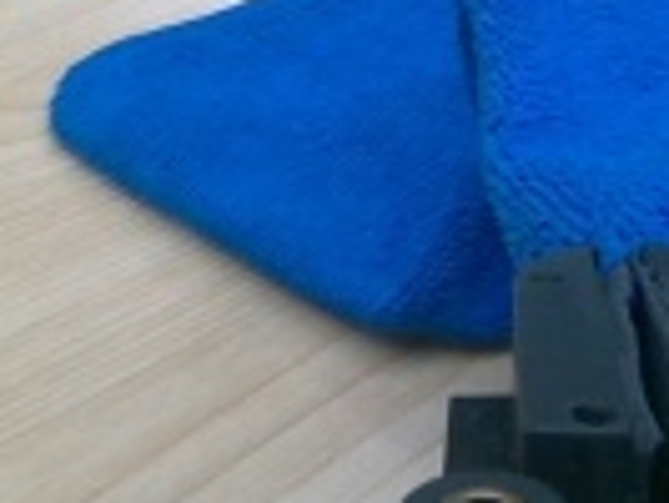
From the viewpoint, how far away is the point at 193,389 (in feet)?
0.69

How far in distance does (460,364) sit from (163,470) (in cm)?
5.8

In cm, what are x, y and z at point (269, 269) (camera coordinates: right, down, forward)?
(-1.2, 0.4, 22.4)

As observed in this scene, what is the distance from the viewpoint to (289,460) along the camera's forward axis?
199 millimetres

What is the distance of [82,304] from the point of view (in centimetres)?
22.5

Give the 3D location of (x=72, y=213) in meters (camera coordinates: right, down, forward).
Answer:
(-0.054, -0.008, 0.241)

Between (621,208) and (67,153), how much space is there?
0.476 feet

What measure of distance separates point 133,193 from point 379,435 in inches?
3.17

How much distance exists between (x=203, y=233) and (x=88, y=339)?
3.2 centimetres

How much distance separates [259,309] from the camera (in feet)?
0.73

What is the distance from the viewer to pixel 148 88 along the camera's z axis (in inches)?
10.10

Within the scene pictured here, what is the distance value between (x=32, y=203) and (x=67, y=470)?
6.7 cm

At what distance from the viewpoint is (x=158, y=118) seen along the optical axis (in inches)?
9.83

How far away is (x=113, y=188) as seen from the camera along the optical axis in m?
0.25

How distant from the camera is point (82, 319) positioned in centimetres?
22.3

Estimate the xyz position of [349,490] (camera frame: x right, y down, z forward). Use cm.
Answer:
(0.3, 4.2, 19.4)

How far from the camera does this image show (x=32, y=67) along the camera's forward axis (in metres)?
0.27
